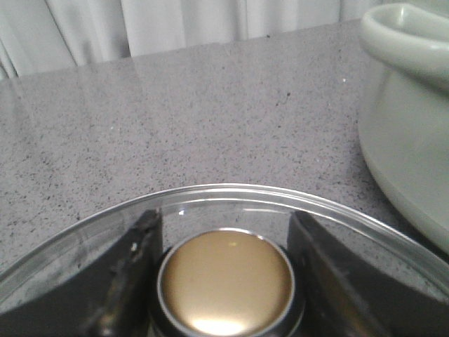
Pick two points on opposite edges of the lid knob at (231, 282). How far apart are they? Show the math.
Actual span ≈ 3.5 cm
Endpoints: (156, 282), (297, 282)
Apparent span = 297 - 156 = 141 px
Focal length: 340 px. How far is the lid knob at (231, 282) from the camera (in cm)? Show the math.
Depth = focal length × actual span / apparent span = 340 × 3.5 / 141 = 8.4 cm
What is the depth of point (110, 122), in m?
0.352
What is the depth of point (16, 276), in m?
0.196
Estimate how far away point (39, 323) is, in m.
0.053
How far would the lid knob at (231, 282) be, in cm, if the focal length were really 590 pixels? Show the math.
Depth = focal length × actual span / apparent span = 590 × 3.5 / 141 = 14.6 cm
